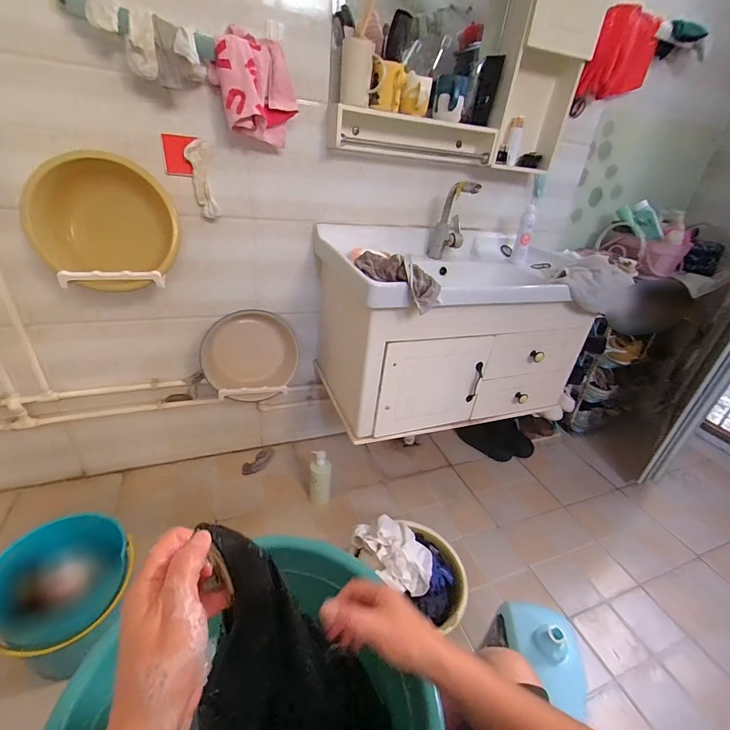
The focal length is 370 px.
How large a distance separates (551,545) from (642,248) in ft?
3.65

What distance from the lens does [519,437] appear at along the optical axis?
1.64 m

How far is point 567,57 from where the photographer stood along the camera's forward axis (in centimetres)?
105.7

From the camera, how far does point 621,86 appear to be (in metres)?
1.13

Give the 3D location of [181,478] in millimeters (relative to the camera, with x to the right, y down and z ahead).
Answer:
(-696, 433, 1396)

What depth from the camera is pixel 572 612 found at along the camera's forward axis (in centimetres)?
109.2

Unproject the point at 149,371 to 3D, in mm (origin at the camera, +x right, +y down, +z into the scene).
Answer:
(-713, 23, 1220)

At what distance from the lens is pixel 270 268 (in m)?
1.20

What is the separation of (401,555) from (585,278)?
2.903ft

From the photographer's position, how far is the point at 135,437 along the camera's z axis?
1.33 metres

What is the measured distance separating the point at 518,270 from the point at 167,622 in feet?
4.39

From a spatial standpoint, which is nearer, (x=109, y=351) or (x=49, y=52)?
(x=49, y=52)

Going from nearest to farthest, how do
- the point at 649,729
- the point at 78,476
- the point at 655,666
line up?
the point at 649,729
the point at 655,666
the point at 78,476

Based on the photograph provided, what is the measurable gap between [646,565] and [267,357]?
153.0 cm

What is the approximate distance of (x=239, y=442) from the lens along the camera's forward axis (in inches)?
59.03

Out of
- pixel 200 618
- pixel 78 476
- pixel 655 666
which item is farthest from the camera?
pixel 78 476

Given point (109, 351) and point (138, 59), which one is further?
point (109, 351)

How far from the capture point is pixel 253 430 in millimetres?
1504

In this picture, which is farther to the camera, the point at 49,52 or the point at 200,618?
the point at 49,52

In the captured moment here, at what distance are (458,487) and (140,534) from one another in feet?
3.77

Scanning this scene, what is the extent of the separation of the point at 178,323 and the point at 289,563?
871mm

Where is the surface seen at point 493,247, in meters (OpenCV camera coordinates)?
(0.463, -0.421, 1.331)

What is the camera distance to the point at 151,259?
0.97 meters
